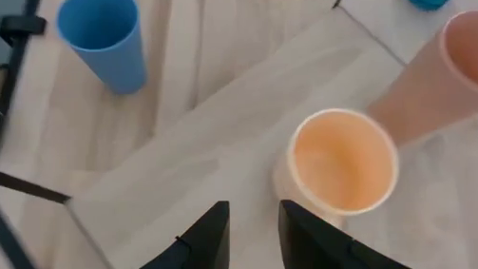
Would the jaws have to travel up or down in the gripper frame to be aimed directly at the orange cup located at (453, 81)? up
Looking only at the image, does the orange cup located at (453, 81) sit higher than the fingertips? yes
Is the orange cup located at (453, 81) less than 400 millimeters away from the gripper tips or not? yes
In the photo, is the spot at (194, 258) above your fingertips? no
